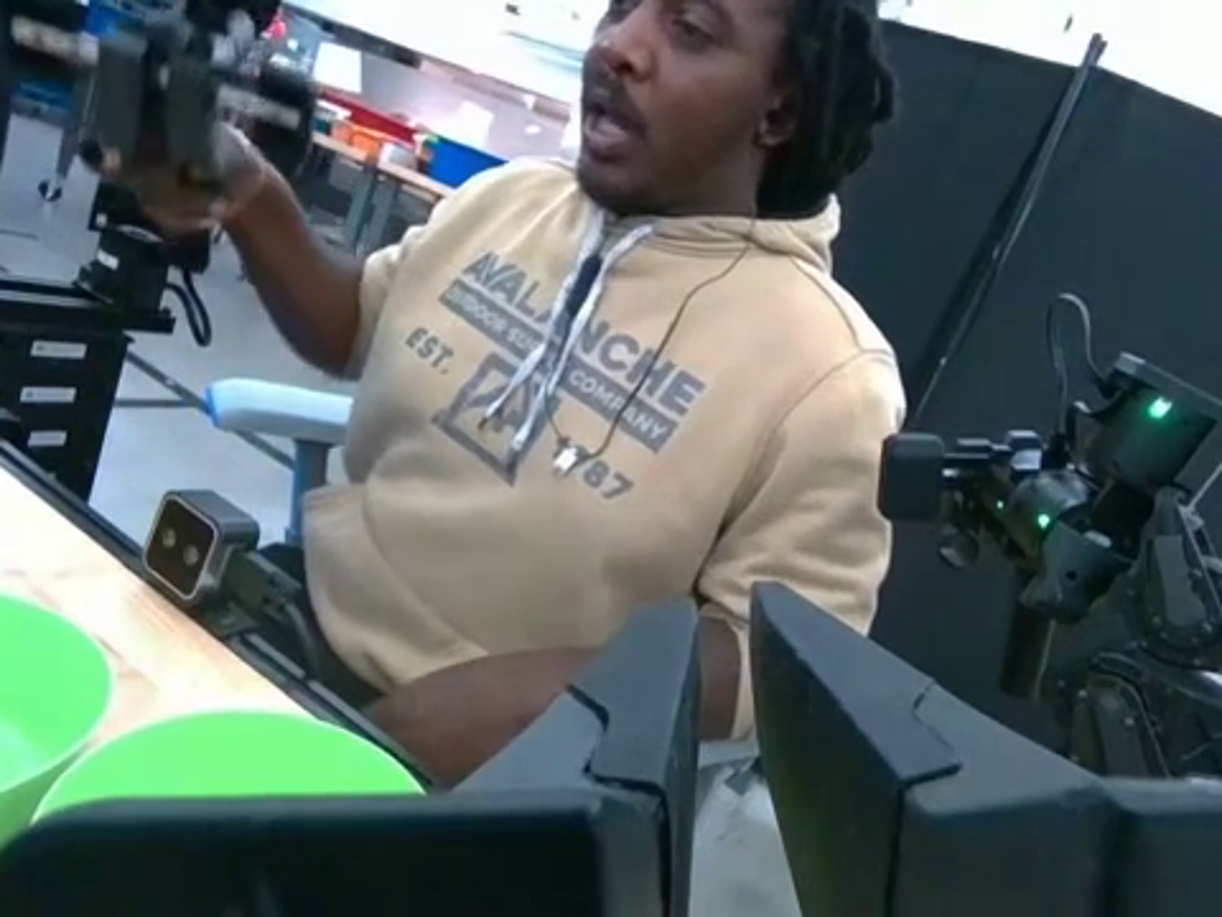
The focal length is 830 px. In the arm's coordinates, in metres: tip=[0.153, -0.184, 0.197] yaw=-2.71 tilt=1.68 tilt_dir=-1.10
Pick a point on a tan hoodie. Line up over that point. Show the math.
Tan hoodie: at (579, 436)
Going straight down, the gripper lands: below the picture
Gap right in the picture ≈ -0.025 m
Gap up in the picture ≈ 0.386 m
Picture right, in the arm's axes = (cos(yaw), sin(yaw)) = (cos(-2.71), sin(-2.71)) = (-0.908, -0.418)
Picture up, in the arm's axes = (-sin(yaw), cos(yaw)) = (0.418, -0.908)
Move = gap right × picture right + gap up × picture up = -0.025 × (-0.908, -0.418) + 0.386 × (0.418, -0.908) = (0.184, -0.340) m
Target = tip + move = (0.153, -0.184) + (0.184, -0.340) = (0.337, -0.524) m
Length of the move = √(0.184² + (-0.340)²) = 0.387 m
Lined up before the move (within 0.02 m)? 0.387 ≥ 0.02, so no
